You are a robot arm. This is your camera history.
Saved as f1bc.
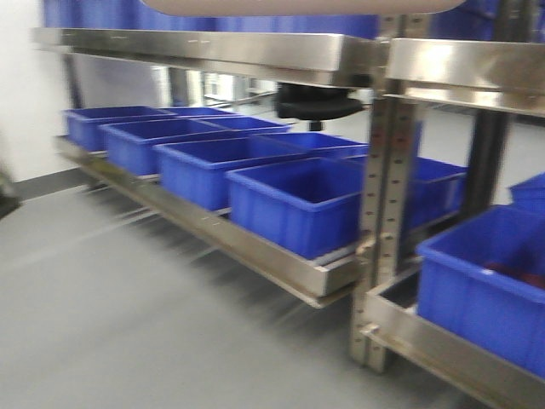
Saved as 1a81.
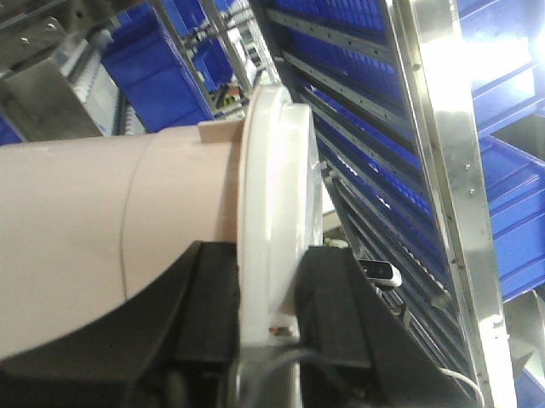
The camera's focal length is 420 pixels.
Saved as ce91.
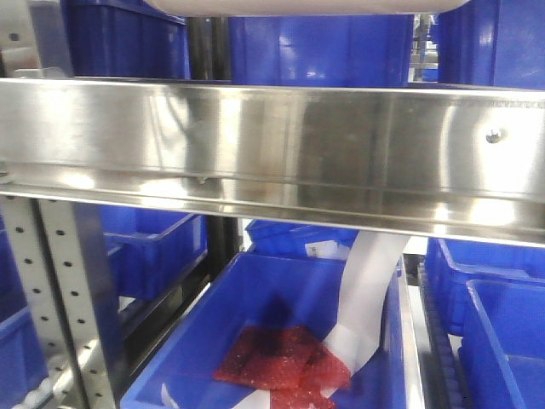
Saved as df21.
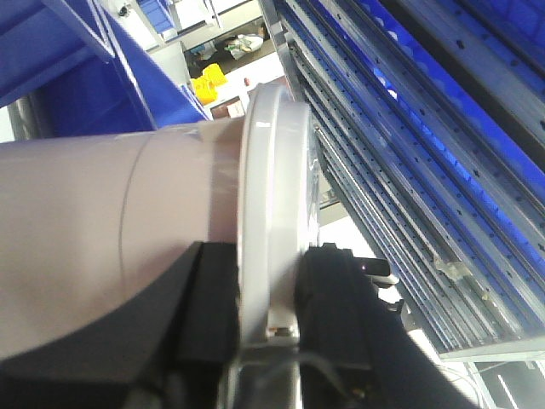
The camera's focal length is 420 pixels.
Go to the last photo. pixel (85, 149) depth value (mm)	147
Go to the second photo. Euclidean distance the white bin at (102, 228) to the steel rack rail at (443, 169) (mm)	724
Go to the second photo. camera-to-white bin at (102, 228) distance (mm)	130
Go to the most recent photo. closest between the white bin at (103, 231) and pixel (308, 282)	pixel (308, 282)
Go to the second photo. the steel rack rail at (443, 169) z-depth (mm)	751
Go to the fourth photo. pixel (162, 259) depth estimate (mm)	120
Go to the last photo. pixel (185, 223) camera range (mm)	122
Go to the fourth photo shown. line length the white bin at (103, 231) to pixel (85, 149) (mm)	36
